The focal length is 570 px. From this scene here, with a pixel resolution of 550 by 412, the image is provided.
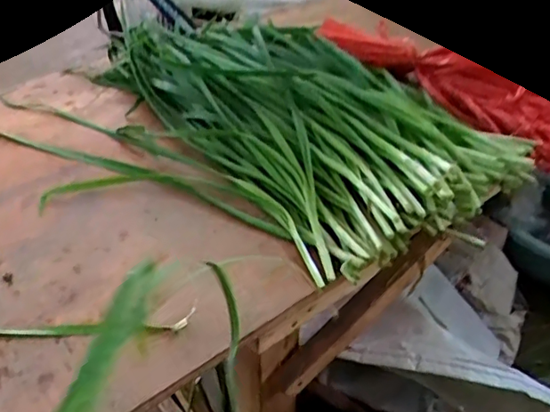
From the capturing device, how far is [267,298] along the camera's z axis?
17.30 inches

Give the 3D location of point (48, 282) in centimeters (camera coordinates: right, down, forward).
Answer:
(-17.4, 5.9, 43.5)

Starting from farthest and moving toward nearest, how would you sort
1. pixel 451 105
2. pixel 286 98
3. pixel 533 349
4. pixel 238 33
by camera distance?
pixel 533 349, pixel 238 33, pixel 451 105, pixel 286 98

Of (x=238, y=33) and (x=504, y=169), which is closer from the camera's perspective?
(x=504, y=169)

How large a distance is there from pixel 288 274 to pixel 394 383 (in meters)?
0.337

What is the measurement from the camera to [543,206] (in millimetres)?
779

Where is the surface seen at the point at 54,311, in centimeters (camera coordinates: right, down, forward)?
(-16.2, 7.7, 41.7)

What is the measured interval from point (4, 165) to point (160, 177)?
0.151m

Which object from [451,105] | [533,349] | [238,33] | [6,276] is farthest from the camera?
[533,349]

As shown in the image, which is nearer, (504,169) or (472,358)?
(504,169)

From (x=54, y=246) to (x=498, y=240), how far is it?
2.081 feet

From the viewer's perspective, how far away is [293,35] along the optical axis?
2.221ft

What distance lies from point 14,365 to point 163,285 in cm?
11.5

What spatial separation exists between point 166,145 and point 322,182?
0.554ft

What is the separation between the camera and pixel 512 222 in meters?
0.859

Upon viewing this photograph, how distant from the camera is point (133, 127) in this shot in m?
0.572

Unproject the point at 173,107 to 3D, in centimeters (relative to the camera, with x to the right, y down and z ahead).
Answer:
(-10.5, -10.3, 59.3)

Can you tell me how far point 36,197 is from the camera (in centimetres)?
50.4

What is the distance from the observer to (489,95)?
565 millimetres

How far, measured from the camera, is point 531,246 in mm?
847

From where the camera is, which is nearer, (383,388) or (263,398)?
(263,398)

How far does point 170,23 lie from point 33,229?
669mm

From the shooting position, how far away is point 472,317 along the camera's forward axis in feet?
2.538
